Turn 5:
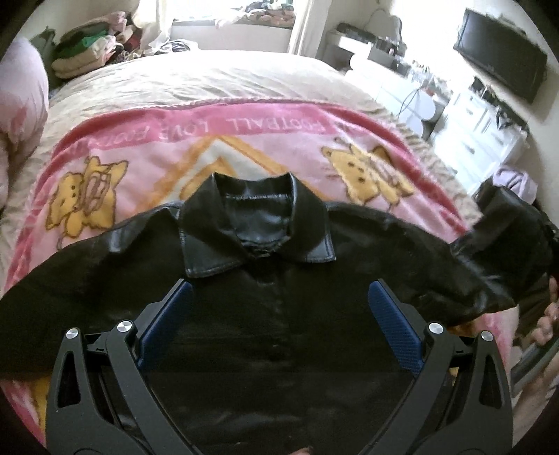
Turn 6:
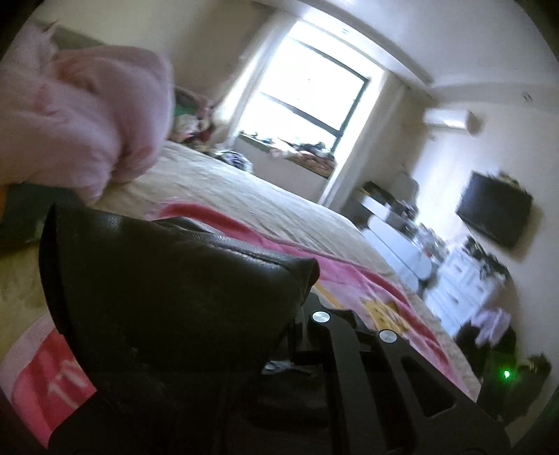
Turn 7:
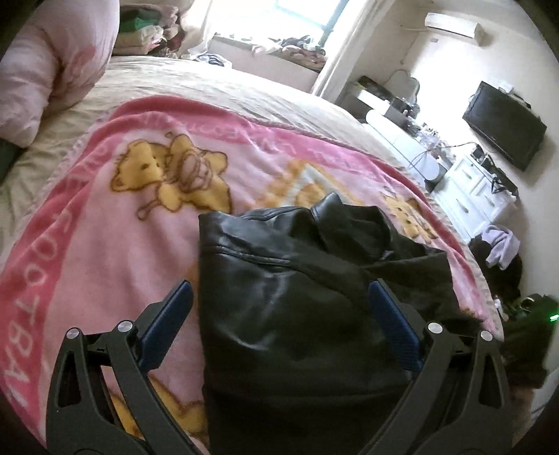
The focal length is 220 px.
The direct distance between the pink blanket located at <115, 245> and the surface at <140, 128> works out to 286 millimetres.
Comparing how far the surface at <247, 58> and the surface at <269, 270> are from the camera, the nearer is the surface at <269, 270>.
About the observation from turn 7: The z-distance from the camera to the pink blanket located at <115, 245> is 186 millimetres.
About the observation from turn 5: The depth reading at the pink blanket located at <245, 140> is 412 millimetres.
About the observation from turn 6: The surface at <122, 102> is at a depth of 372 millimetres.
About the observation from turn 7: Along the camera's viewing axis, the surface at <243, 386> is 126 millimetres out.
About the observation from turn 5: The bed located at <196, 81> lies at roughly 635 millimetres from the camera.
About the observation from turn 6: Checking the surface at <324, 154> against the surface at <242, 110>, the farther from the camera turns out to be the surface at <324, 154>.
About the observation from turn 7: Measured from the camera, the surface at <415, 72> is 1761 millimetres away.
